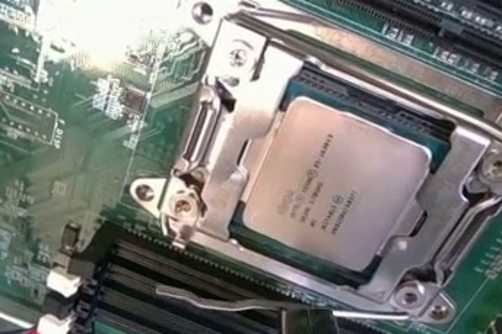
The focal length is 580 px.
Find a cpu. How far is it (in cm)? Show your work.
Pixel: (334, 191)
Edge pixels: (265, 154), (400, 216)
Size in the image = √((400 − 265)² + (216 − 154)²) = 149 px
Actual size ≈ 3.9 cm
Distance = focal length × actual size ÷ size in the image = 580 × 3.9 ÷ 149 = 15.2 cm
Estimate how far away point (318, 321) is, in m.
0.141
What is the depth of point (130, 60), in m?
0.149
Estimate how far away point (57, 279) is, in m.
0.165
